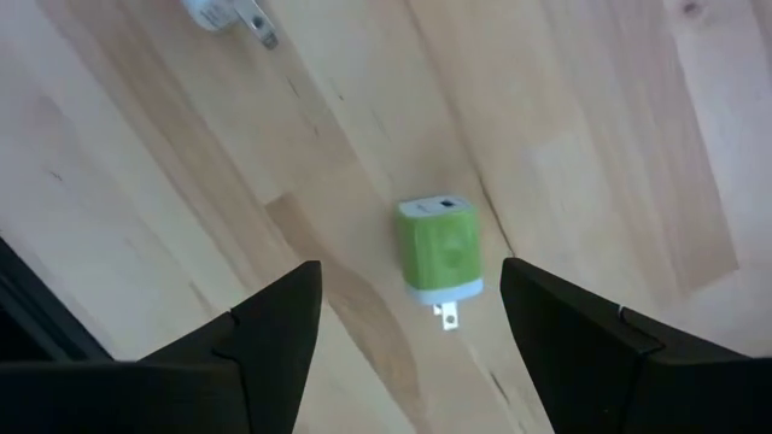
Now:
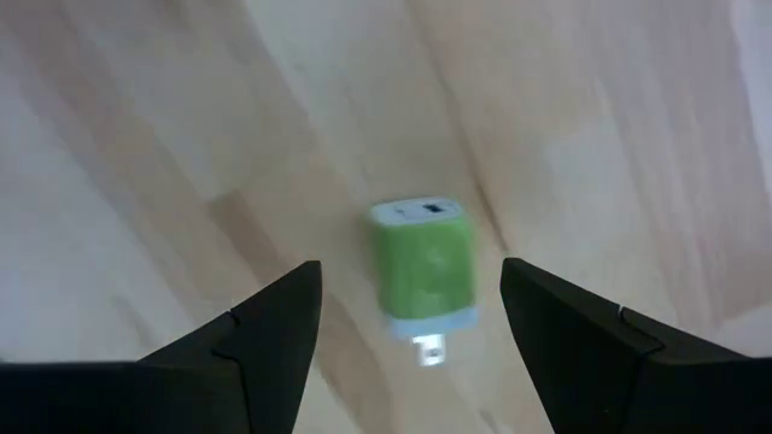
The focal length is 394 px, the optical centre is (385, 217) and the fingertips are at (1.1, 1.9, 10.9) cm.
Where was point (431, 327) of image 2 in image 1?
[445, 296]
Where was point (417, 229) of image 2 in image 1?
[434, 220]
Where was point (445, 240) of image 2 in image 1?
[457, 228]
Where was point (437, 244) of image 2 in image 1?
[450, 231]
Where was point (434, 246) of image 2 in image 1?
[448, 233]
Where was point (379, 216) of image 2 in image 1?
[404, 211]
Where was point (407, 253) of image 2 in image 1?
[426, 239]
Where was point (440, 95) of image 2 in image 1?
[450, 115]
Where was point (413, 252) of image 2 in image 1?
[431, 238]
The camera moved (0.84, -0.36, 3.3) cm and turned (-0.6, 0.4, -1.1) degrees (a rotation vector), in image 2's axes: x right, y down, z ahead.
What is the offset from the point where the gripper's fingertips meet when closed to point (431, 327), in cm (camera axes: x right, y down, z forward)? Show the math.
Same point in image 1: (445, 296)
Lens distortion: small
Corrected for the turn = (445, 296) rotated by (0.6, -0.4, 1.1) degrees = (441, 293)
Parallax in y = 293 - 327 = -34 px
Pixels from centre = 293 - 217 = 76 px
Depth = (focal length * move down - pixels from centre * move ahead) / parallax = (394 * (-0.36) - 76 * 3.3) / (-34) = (-141.84 - 250.8) / (-34) = -392.64 / (-34) = 11.5 cm
Right of the camera = (x - centre x) * depth / focal length = (431 - 385) * 11.5 / 394 = 1.3 cm
Down from the camera = (y - centre y) * depth / focal length = (327 - 217) * 11.5 / 394 = 3.2 cm
From the fingertips = (right, down, depth) - fingertips = (1.3, 3.2, 11.5) - (1.1, 1.9, 10.9) = (0.2, 1.3, 0.6) cm
Between the fingers? maybe
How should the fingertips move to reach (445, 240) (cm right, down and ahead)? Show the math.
Same point in image 1: (457, 228)
Lens distortion: small
Corrected for the turn = (457, 228) rotated by (0.6, -0.4, 1.1) degrees = (454, 225)
Parallax in y = 225 - 240 = -15 px
Pixels from centre = 225 - 217 = 8 px
Depth = (focal length * move down - pixels from centre * move ahead) / parallax = (394 * (-0.36) - 8 * 3.3) / (-15) = (-141.84 - 26.4) / (-15) = -168.24 / (-15) = 11.2 cm
Right of the camera = (x - centre x) * depth / focal length = (445 - 385) * 11.2 / 394 = 1.7 cm
Down from the camera = (y - centre y) * depth / focal length = (240 - 217) * 11.2 / 394 = 0.7 cm
From the fingertips = (right, down, depth) - fingertips = (1.7, 0.7, 11.2) - (1.1, 1.9, 10.9) = (0.6, -1.2, 0.3) cm
Between the fingers? maybe
